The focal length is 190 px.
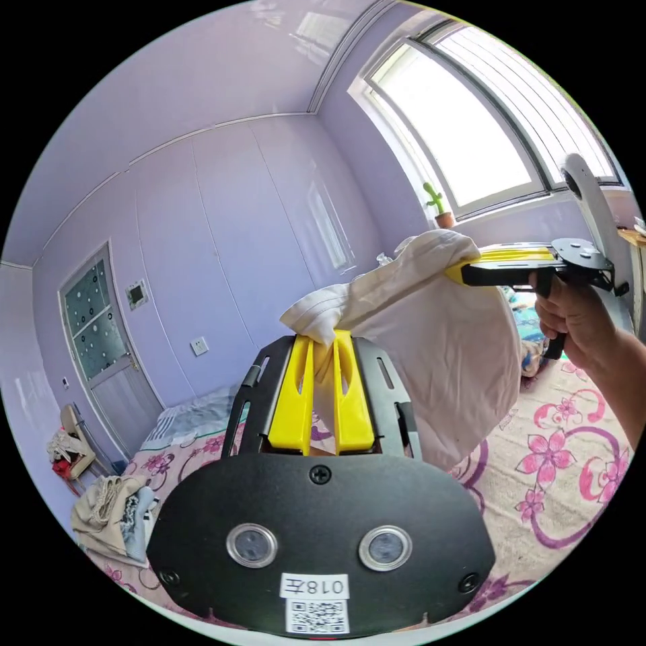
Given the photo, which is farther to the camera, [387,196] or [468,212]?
[387,196]

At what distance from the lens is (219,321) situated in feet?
4.443

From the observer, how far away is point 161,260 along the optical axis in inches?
44.95

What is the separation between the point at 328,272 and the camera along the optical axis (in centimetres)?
161.3

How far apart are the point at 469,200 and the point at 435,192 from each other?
29.2 centimetres

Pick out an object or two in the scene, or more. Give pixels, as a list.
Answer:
- door (101, 343)
- white short sleeve shirt (437, 336)
- cluttered chair (70, 444)
- bedspread (565, 464)

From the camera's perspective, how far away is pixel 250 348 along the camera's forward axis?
1448 mm

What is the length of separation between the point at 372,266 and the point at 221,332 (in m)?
1.474

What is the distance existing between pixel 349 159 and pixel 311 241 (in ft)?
3.465

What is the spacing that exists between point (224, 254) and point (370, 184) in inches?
58.46

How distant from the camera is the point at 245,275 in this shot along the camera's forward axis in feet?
4.549

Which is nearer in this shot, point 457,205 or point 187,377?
point 457,205

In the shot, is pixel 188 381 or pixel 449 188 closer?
pixel 449 188

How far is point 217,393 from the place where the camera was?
1.258m

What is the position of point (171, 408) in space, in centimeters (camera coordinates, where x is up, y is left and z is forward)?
(-67.5, 131.8, 120.7)

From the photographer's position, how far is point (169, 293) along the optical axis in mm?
1201

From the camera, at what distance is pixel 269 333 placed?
148.8cm

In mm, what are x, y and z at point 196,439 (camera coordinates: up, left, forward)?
(-573, 679, 754)
